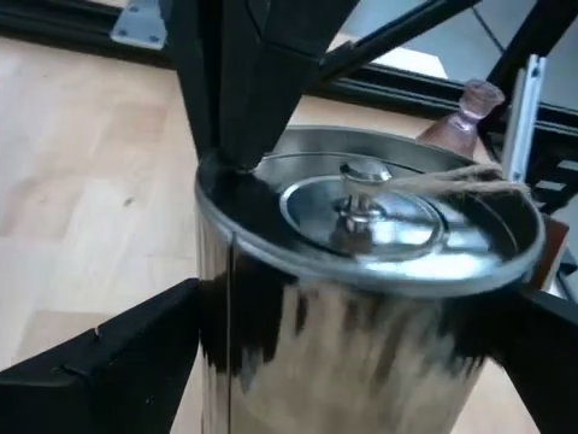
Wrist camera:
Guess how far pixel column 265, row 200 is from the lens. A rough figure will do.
That's 0.09 meters.
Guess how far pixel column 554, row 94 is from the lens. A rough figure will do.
That's 2.62 meters.
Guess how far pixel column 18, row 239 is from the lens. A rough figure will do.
That's 0.27 meters.
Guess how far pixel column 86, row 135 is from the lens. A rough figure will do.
That's 0.34 meters.
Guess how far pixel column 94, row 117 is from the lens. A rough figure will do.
That's 0.36 meters.
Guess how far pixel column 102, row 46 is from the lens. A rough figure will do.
That's 0.41 meters.
